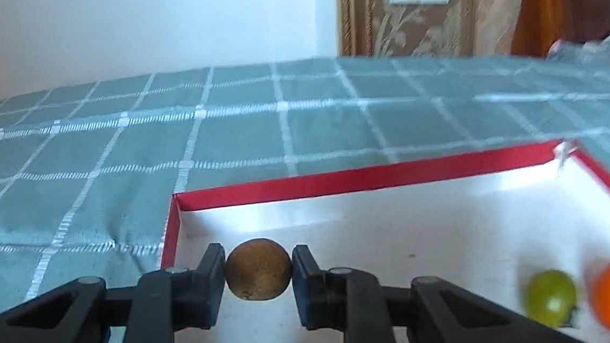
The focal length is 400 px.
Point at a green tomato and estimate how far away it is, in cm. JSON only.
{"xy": [551, 291], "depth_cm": 15.3}
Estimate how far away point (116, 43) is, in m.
0.745
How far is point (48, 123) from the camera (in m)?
0.456
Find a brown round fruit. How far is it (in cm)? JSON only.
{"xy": [257, 270], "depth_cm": 12.6}
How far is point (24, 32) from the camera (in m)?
0.673
